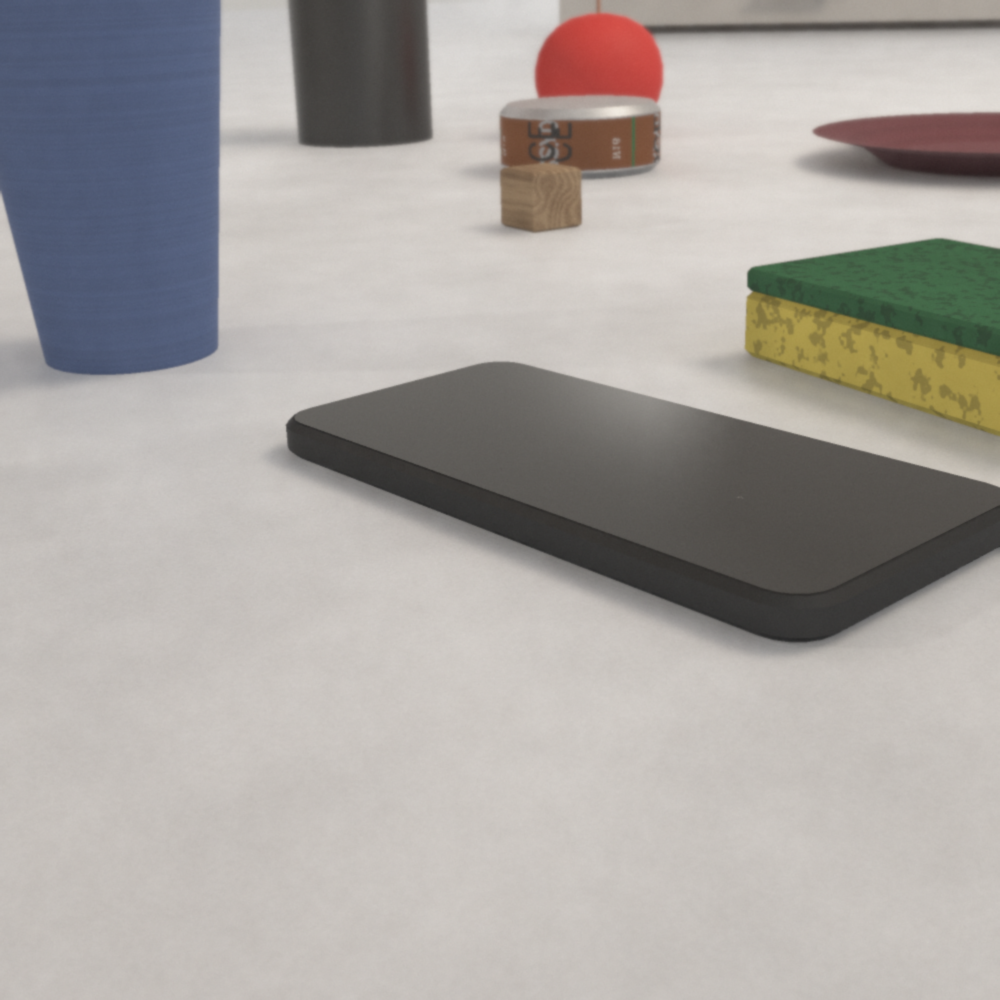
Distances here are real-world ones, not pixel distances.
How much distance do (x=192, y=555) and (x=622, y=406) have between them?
0.105 metres

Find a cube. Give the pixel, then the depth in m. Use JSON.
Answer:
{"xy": [541, 197], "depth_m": 0.567}

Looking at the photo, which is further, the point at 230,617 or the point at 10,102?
the point at 10,102

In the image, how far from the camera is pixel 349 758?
0.192 meters

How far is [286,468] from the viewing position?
0.306 m

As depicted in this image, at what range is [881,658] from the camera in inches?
8.46

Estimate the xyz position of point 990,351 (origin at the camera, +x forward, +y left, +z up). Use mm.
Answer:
(308, -108, 33)

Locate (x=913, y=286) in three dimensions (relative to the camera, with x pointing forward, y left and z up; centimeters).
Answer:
(34.8, -10.3, 5.3)

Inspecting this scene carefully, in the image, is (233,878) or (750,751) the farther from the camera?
(750,751)

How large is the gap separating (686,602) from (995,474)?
9.5cm

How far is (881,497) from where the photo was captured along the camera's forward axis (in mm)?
256

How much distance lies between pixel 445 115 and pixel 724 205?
483 mm

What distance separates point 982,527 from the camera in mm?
245

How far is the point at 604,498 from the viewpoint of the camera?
260mm

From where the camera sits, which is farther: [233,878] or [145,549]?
[145,549]

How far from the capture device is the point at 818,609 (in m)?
0.217

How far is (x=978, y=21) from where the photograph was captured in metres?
2.112

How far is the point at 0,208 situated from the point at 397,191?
0.630 ft

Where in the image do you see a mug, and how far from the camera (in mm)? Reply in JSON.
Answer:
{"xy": [361, 72], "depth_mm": 860}
